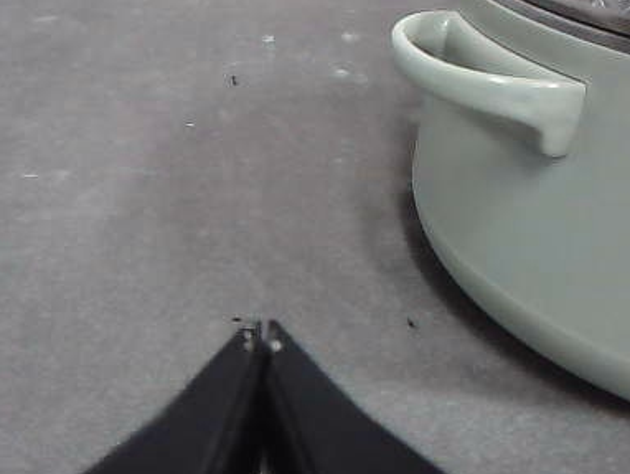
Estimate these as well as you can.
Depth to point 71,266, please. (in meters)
0.34 m
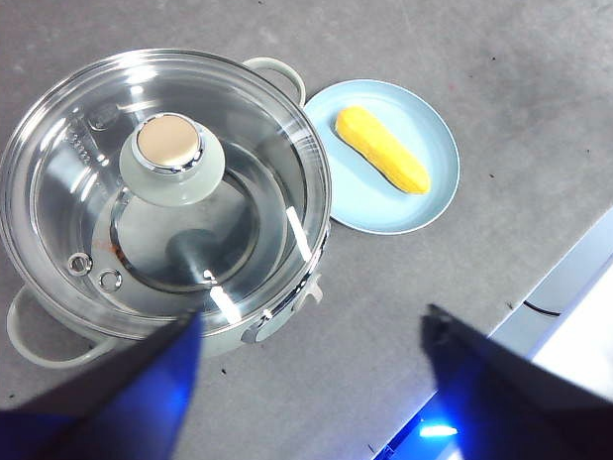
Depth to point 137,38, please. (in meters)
0.55 m
